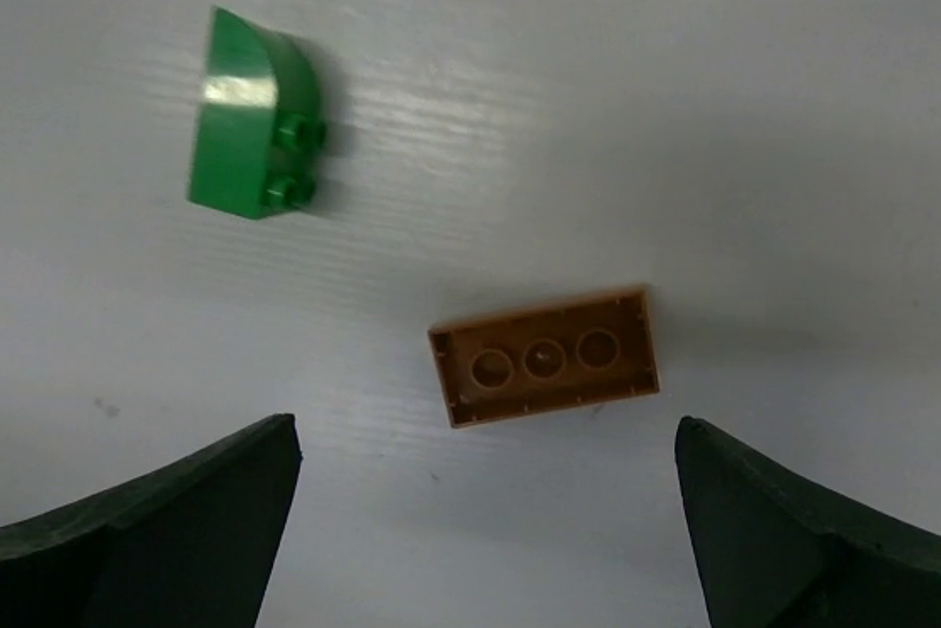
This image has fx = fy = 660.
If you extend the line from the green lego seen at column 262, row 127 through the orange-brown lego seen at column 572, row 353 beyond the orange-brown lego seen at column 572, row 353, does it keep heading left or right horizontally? right
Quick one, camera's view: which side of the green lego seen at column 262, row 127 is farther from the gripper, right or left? left
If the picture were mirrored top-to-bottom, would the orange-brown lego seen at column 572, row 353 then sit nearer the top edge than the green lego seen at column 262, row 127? yes
